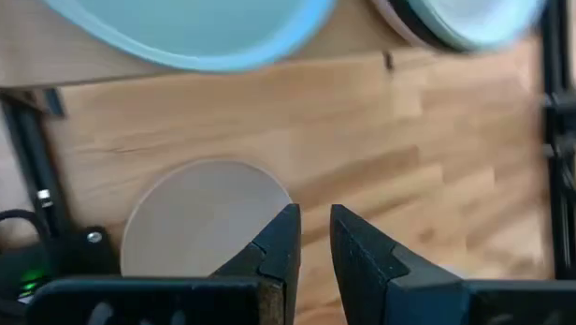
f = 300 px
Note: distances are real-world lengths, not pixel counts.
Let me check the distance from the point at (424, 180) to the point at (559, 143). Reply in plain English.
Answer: 393mm
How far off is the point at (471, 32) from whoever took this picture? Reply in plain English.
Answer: I'd estimate 218mm.
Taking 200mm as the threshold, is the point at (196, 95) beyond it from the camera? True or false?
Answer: True.
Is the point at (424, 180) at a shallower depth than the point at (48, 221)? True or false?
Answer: False.
